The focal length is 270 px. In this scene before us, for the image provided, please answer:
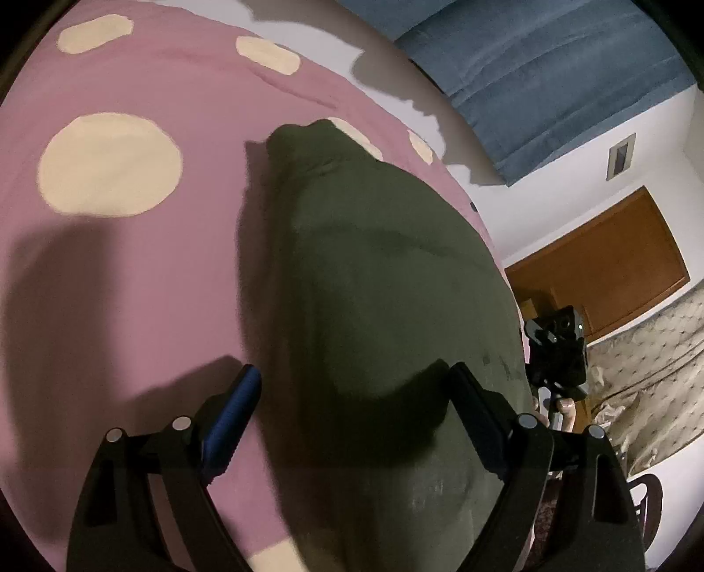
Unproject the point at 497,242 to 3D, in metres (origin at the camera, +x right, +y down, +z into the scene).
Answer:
(0.914, -0.334, 1.531)

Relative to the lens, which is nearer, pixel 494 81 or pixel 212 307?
pixel 212 307

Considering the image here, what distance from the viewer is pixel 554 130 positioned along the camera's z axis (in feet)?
2.055

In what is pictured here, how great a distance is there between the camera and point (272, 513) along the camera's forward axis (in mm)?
98

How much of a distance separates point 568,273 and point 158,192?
78.89 inches

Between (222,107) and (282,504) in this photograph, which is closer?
(282,504)

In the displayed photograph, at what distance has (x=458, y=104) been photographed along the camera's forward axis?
22.85 inches

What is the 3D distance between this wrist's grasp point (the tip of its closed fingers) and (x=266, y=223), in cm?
10.8

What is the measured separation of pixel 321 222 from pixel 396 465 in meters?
0.121

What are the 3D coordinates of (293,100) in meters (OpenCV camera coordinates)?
(-0.074, -0.239, 0.265)

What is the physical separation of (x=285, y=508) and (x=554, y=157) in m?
1.271

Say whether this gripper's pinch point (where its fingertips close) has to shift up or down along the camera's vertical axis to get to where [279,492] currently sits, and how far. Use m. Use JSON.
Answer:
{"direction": "down", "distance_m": 0.064}

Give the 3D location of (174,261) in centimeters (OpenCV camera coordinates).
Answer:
(-9.2, -1.7, 11.7)

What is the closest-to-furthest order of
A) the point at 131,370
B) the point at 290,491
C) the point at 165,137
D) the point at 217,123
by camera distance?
the point at 131,370 < the point at 290,491 < the point at 165,137 < the point at 217,123

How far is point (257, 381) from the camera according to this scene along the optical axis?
0.100 meters

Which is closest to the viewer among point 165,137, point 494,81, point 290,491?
point 290,491

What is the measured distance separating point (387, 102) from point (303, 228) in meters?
0.708

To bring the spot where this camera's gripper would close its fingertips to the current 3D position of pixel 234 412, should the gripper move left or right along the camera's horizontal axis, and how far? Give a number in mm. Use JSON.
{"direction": "left", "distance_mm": 40}

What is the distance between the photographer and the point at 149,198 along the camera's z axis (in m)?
0.113

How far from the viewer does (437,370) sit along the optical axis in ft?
0.392

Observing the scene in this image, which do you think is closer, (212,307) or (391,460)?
(391,460)

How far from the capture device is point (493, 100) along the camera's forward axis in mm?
561

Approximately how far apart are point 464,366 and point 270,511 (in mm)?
117

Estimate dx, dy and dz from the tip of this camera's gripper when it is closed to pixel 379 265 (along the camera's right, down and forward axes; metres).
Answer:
(0.013, -0.049, 0.005)

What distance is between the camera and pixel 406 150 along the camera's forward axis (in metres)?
0.464

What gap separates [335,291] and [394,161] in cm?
37.1

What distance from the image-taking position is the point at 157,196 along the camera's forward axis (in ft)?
0.387
